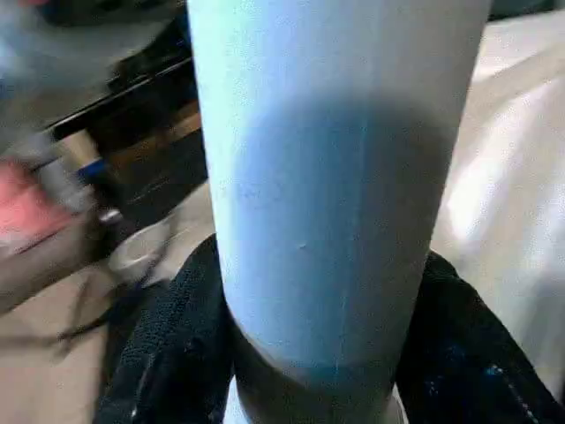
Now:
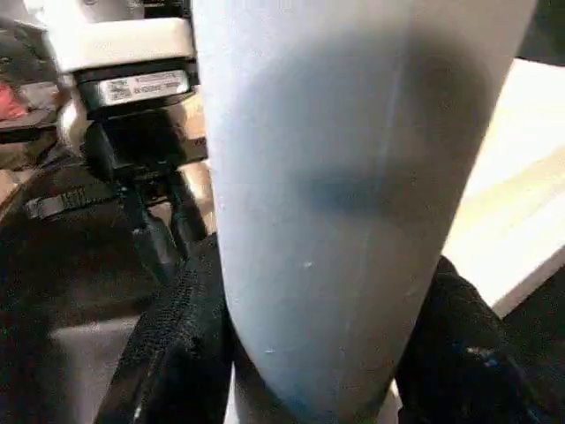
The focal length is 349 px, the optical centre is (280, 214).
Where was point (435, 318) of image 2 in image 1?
on the gripper
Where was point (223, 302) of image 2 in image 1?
on the gripper
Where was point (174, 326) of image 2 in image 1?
on the gripper
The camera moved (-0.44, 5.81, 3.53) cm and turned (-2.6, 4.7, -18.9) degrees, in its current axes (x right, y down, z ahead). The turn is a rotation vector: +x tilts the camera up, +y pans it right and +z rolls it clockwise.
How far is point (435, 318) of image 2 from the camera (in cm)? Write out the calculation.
Match in image 1: it moves with the camera, so can't triangulate
Estimated depth ≈ 6.8 cm
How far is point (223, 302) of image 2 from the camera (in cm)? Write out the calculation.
Match in image 1: it moves with the camera, so can't triangulate
Estimated depth ≈ 7.1 cm
